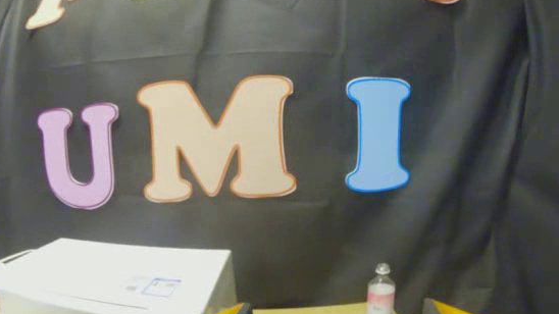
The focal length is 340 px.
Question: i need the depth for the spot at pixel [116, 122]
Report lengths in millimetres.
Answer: 730 millimetres

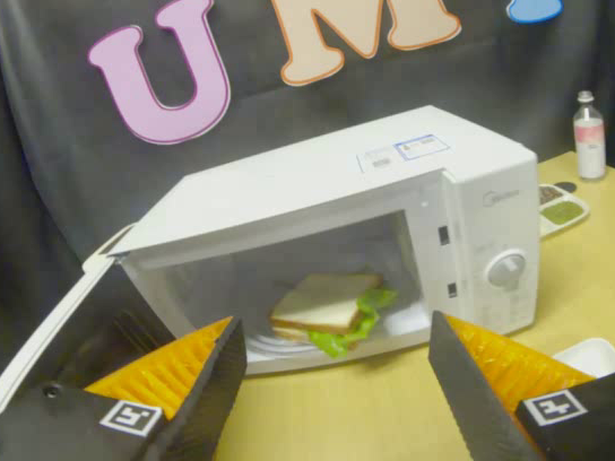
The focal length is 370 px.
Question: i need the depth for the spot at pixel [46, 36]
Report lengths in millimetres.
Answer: 528 millimetres

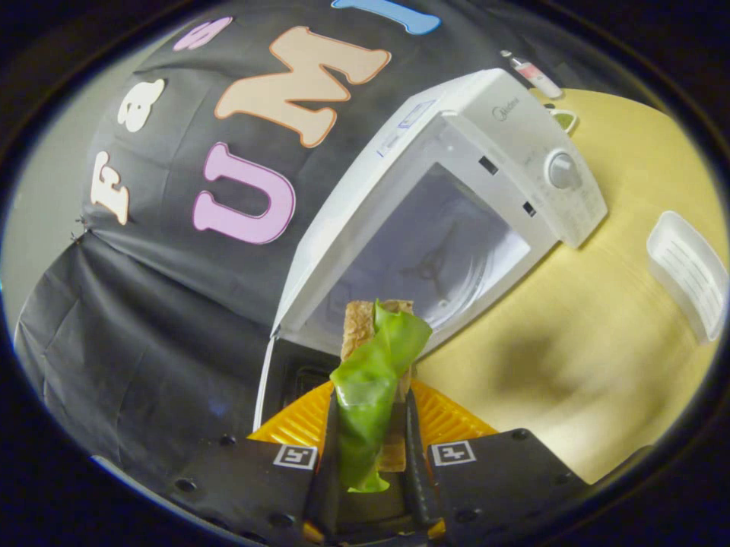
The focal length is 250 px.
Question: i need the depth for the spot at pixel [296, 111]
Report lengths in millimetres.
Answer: 419 millimetres

